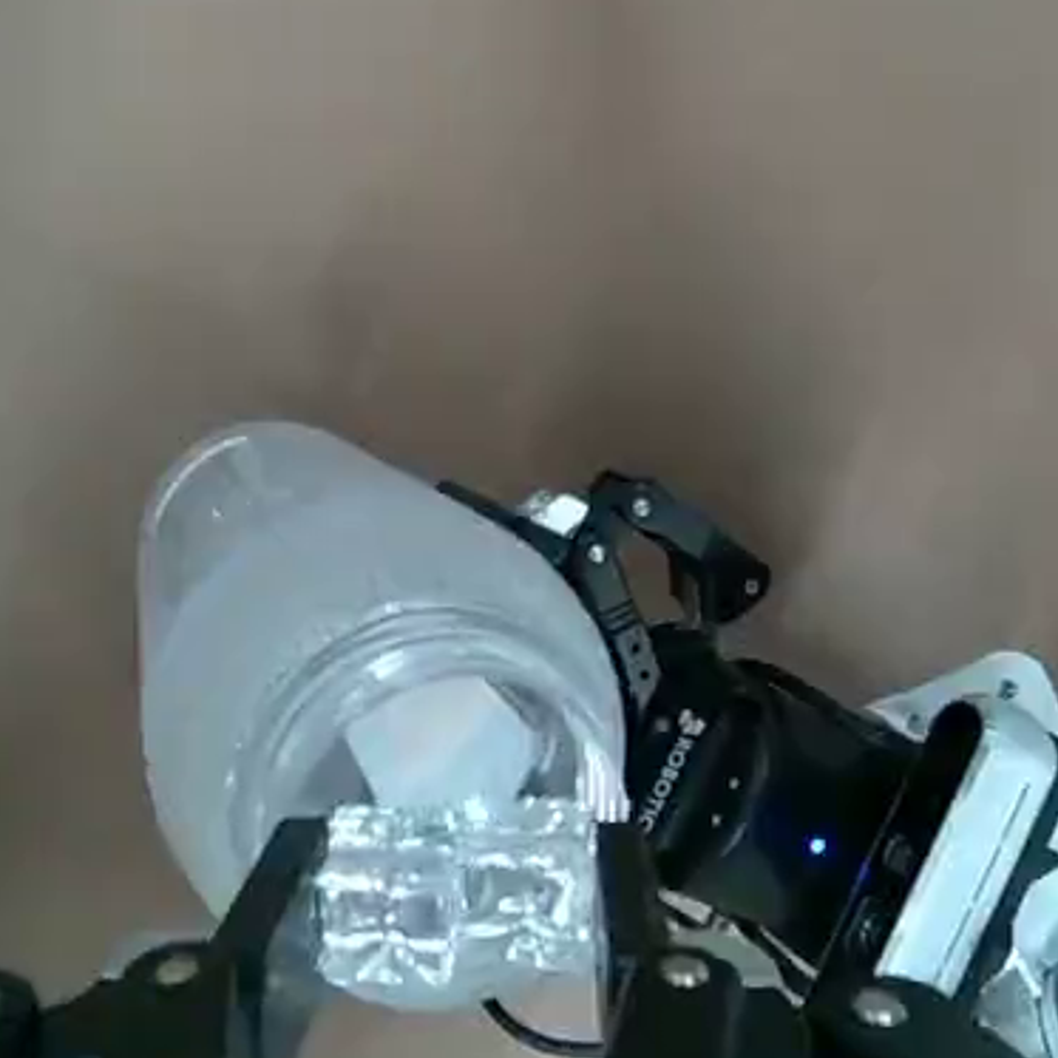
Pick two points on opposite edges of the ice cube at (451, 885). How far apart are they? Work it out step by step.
Real size ≈ 2.7 cm
Edges: (449, 809), (455, 1005)
Size in pixels = sqrt((455 - 449)^2 + (1005 - 809)^2) = 196 px
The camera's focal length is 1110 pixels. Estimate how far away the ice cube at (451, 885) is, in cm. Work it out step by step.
Distance from the camera = focal length * real size / size in pixels = 1110 * 2.7 / 196 = 15.3 cm
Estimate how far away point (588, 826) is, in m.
0.15
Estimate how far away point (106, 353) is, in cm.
36.3
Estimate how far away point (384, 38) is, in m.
0.38
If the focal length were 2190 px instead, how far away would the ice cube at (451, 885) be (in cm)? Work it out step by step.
Distance from the camera = focal length * real size / size in pixels = 2190 * 2.7 / 196 = 30.2 cm
